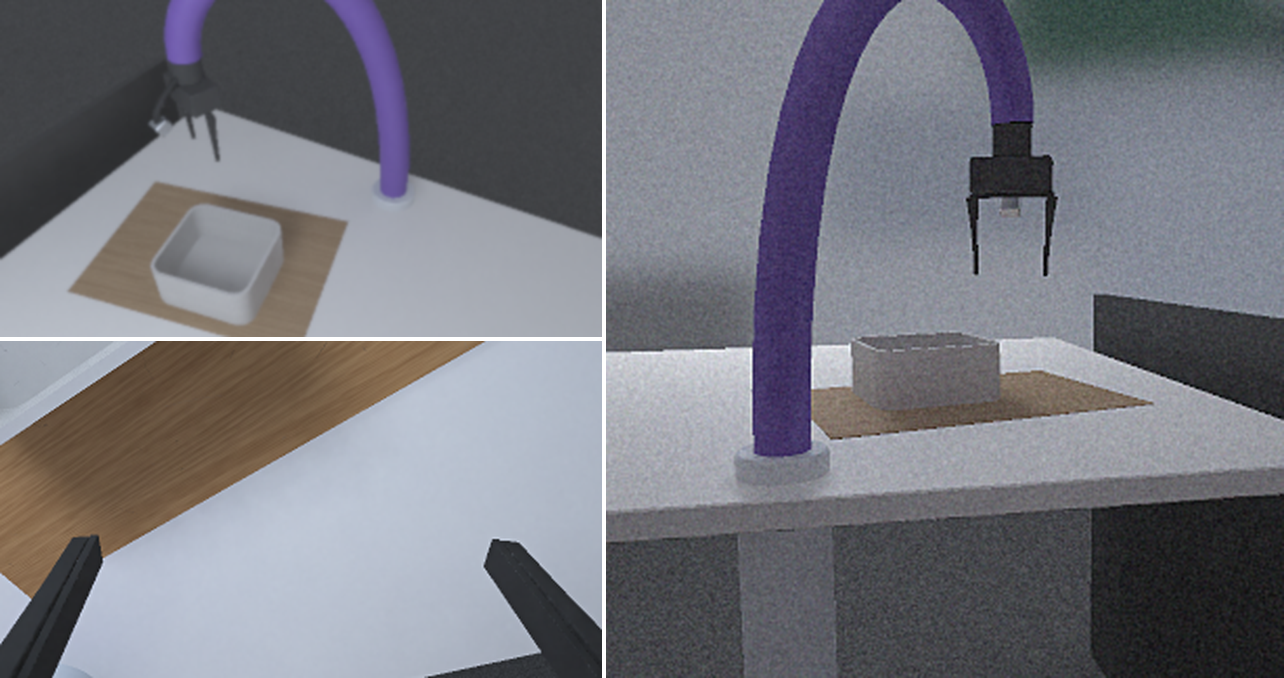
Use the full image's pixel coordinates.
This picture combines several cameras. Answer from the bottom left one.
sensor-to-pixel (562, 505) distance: 0.327 metres.
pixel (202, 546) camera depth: 0.323 metres.
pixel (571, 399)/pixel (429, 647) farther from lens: Pixel (429, 647).
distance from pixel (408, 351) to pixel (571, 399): 0.104 metres.
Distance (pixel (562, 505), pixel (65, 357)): 0.326 metres.
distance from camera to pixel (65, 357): 0.235 metres.
